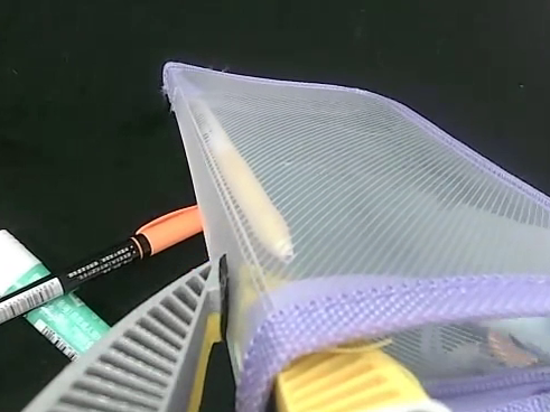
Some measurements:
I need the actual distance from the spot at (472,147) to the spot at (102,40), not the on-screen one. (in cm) 24.1 cm
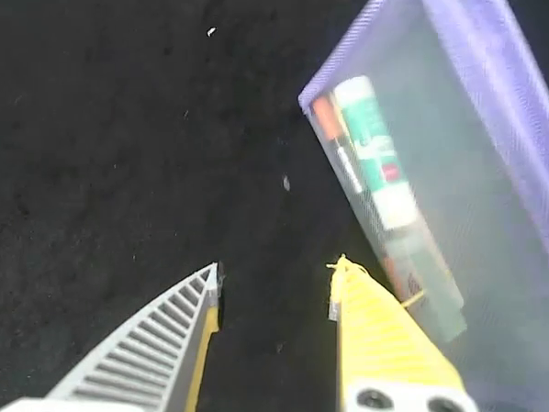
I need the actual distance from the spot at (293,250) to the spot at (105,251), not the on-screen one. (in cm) 11.4 cm
